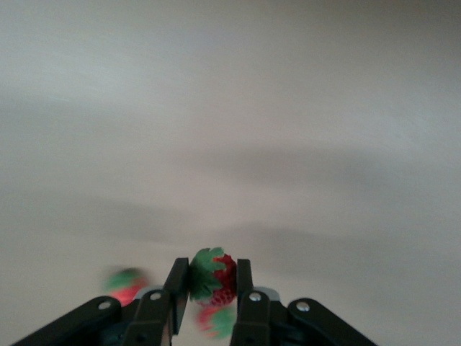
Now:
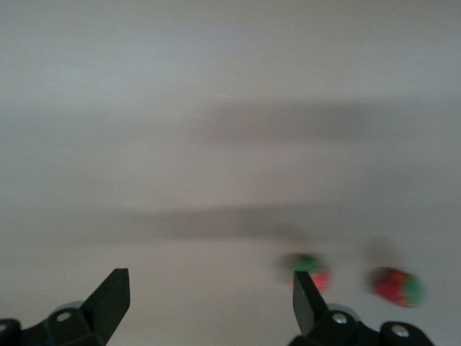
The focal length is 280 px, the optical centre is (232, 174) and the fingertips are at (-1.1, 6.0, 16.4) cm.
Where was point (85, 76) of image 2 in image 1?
out of view
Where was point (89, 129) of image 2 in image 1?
out of view
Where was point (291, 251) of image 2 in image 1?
[115, 264]
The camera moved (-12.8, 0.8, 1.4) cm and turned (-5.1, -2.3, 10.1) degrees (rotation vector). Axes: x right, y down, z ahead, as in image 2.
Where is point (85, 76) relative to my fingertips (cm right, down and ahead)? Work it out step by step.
In image 1: out of view, so can't triangulate
Depth ≈ 21.2 cm
Right of the camera ≈ -11.3 cm
Down from the camera ≈ -7.5 cm
From the fingertips = (right, down, depth) − fingertips = (-11.3, -7.5, 21.2) − (-1.1, 6.0, 16.4) = (-10.2, -13.5, 4.8) cm
Between the fingers? no
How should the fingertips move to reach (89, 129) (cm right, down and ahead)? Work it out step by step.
In image 1: out of view, so can't triangulate
Depth ≈ 22.4 cm
Right of the camera = (x − centre x) × depth ÷ focal length = (89 − 232) × 22.4 ÷ 280 = -11.4 cm
Down from the camera = (y − centre y) × depth ÷ focal length = (129 − 174) × 22.4 ÷ 280 = -3.6 cm
From the fingertips = (right, down, depth) − fingertips = (-11.4, -3.6, 22.4) − (-1.1, 6.0, 16.4) = (-10.3, -9.6, 6.0) cm
Between the fingers? no
